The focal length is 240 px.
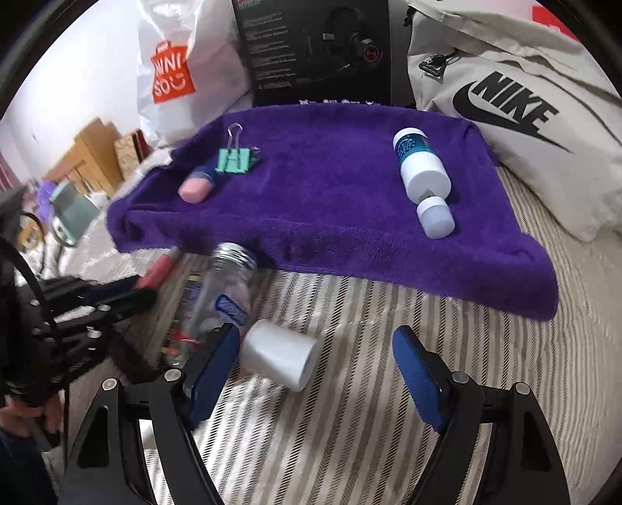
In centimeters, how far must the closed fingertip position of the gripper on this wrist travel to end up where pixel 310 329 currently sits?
0.6

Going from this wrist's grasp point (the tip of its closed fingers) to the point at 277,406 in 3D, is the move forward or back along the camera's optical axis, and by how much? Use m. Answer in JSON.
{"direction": "back", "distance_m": 0.019}

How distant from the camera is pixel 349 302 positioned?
14.0 centimetres

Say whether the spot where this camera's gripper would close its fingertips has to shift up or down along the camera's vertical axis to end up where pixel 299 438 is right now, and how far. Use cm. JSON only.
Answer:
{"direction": "down", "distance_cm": 5.3}

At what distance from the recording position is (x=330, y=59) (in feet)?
0.763

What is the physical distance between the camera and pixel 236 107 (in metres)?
0.309

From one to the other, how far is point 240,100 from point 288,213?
0.900 ft

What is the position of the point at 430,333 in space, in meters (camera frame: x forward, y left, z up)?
(0.121, -0.065, -0.039)

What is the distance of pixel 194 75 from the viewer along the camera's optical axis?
0.223 m

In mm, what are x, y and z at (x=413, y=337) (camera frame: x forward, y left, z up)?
(96, -43, -33)

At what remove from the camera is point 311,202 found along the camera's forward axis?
187mm

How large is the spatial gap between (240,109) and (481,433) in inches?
18.35

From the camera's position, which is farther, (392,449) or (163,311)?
(163,311)

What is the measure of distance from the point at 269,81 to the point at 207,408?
0.389 m

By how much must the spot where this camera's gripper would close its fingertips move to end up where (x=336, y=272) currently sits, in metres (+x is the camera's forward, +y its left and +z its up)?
(0.018, -0.012, 0.031)

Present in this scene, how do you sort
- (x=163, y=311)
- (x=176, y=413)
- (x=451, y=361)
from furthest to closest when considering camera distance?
(x=163, y=311) > (x=451, y=361) > (x=176, y=413)

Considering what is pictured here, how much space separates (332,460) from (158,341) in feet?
0.451

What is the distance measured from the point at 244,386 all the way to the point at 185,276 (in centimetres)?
9.9

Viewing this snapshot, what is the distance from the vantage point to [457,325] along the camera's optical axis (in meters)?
0.120

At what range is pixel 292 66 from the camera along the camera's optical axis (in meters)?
0.251

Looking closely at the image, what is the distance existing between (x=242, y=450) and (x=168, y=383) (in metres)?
0.070

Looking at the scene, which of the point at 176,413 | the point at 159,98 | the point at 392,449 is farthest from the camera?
the point at 159,98

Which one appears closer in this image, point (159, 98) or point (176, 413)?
point (176, 413)

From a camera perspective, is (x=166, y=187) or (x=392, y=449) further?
(x=166, y=187)

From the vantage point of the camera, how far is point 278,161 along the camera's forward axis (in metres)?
0.230

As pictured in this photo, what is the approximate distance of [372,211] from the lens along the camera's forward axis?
172 millimetres

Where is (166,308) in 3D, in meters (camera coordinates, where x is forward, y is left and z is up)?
(0.154, 0.114, -0.033)
